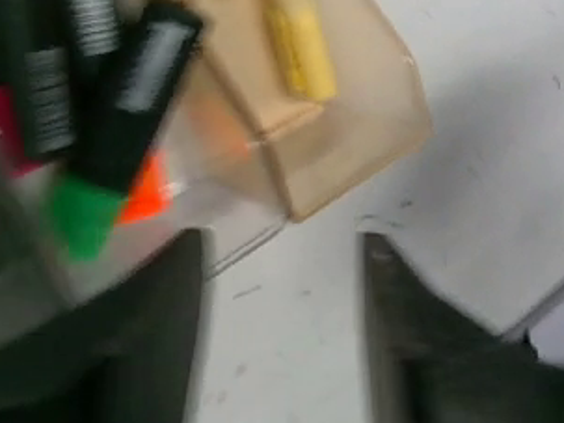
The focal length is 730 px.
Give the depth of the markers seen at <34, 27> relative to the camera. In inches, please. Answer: 9.3 inches
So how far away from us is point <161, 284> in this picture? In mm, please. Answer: 112 millimetres
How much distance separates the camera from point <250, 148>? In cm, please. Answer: 33.6 centimetres
